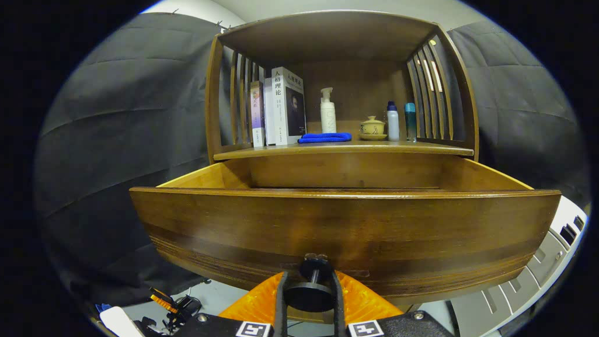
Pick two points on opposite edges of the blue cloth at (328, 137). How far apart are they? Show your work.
Physical size: about 14.1 cm
Endpoints: (300, 138), (351, 137)
Apparent size = sqrt((351 - 300)^2 + (138 - 137)^2) = 51 px
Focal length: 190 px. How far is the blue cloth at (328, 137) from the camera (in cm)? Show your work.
Distance from the camera = focal length * physical size / apparent size = 190 * 14.1 / 51 = 52.5 cm
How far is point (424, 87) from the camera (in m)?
0.402
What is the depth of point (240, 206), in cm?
12.8
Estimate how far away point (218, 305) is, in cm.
73.3
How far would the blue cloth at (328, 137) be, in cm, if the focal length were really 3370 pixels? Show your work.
Distance from the camera = focal length * physical size / apparent size = 3370 * 14.1 / 51 = 931.7 cm
